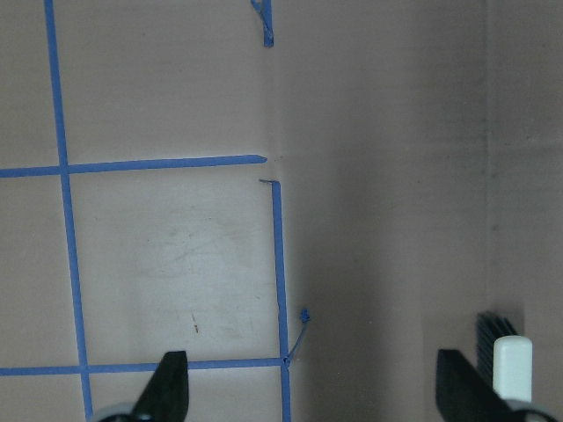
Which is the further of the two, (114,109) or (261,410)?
(261,410)

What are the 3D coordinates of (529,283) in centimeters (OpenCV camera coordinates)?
(28.3, 8.2, 46.9)

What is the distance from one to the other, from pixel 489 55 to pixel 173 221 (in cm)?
39.7

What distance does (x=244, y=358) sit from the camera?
1.587ft

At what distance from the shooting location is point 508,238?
464 mm

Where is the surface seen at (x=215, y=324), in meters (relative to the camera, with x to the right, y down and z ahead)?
(-0.081, 0.132, 0.481)

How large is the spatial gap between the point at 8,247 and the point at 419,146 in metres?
0.488

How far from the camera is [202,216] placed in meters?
0.469

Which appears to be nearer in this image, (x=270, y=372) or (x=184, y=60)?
(x=184, y=60)

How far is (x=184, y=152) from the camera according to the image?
462 mm

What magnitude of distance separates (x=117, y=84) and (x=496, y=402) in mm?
466

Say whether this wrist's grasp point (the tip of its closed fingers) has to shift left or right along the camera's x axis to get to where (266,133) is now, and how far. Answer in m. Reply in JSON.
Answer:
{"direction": "left", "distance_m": 0.032}

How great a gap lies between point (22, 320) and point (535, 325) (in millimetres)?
604

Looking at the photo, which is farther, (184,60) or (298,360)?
(298,360)

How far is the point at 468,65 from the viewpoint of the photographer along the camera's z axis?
0.447 metres

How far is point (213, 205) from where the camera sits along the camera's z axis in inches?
18.40

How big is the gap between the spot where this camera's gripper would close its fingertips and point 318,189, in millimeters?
316

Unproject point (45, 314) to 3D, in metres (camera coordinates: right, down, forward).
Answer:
(-0.283, 0.121, 0.483)

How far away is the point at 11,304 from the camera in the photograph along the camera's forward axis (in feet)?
1.582

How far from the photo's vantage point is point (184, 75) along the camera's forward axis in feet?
1.490

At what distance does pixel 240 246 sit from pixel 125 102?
208 millimetres

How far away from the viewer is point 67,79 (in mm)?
457

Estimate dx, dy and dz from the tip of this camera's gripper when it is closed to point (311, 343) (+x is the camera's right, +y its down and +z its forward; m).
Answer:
(0.021, 0.097, 0.320)

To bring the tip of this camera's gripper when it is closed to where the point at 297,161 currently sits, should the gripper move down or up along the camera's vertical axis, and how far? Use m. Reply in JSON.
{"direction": "up", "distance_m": 0.116}

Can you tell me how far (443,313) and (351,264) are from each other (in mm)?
122
